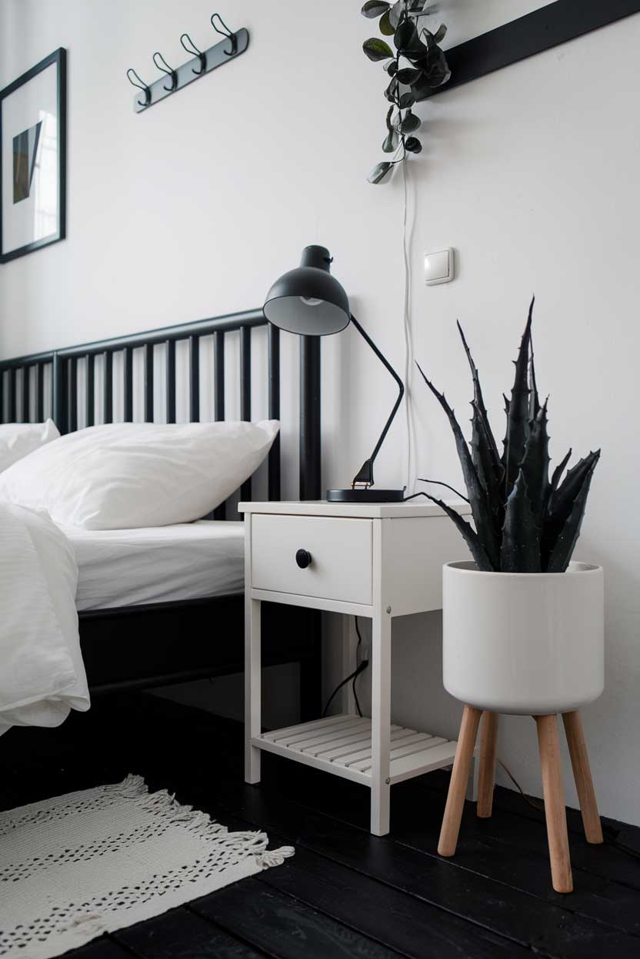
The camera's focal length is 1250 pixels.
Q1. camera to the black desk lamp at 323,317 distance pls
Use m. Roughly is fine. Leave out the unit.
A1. 2.5

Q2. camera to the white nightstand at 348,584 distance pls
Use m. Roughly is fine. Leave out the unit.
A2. 2.2

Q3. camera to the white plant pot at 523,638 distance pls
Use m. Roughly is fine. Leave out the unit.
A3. 1.9

